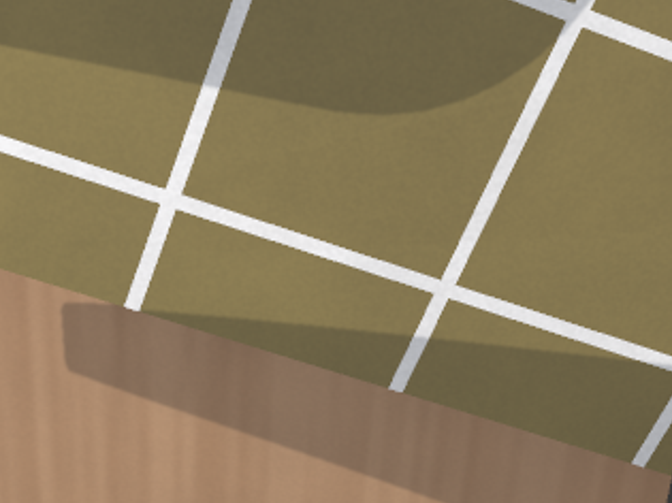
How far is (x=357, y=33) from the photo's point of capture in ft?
0.411

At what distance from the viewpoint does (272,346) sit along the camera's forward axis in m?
0.143

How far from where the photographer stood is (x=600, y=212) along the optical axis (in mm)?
140

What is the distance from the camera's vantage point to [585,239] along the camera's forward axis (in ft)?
0.466

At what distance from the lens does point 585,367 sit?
0.495 feet

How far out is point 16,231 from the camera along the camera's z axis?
5.14 inches

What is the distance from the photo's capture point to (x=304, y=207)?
135 mm
